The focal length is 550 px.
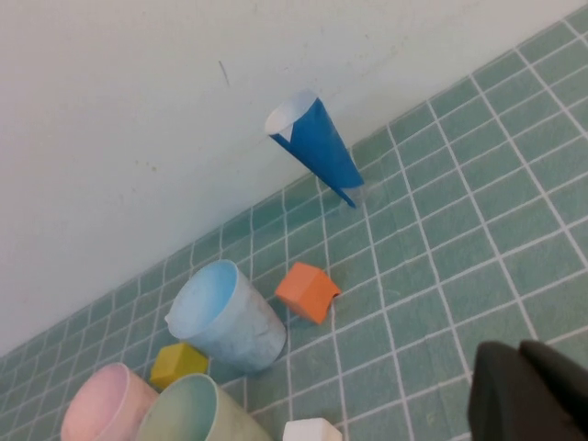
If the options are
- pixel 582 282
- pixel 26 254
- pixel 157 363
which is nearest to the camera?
pixel 582 282

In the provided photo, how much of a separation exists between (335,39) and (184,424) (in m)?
0.374

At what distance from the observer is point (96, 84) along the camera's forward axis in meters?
0.550

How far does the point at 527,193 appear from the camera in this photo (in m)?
0.429

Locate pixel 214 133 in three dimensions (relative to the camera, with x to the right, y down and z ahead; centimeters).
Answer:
(-7.8, -10.3, 59.7)

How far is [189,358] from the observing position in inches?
19.84

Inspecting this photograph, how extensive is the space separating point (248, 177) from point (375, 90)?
17.1 cm

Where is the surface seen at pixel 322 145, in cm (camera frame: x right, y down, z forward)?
(3.1, -7.3, 48.1)

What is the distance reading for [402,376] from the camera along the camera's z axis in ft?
1.270

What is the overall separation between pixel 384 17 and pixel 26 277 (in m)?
0.537

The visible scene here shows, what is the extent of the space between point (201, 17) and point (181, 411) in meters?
0.345

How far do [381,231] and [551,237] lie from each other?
14.6cm

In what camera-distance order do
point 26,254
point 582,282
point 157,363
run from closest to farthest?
point 582,282 → point 157,363 → point 26,254

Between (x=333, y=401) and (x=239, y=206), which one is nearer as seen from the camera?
(x=333, y=401)

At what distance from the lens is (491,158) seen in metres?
0.476

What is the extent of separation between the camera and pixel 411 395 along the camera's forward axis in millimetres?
374

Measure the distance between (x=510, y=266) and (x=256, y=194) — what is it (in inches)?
13.02

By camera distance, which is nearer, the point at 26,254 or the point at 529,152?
the point at 529,152

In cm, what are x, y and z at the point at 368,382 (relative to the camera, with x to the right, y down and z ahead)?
(5.9, 11.1, 40.2)

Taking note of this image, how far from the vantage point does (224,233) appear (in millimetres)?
657

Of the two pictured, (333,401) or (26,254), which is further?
(26,254)

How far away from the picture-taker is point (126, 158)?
0.609m

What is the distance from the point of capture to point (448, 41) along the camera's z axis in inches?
21.64
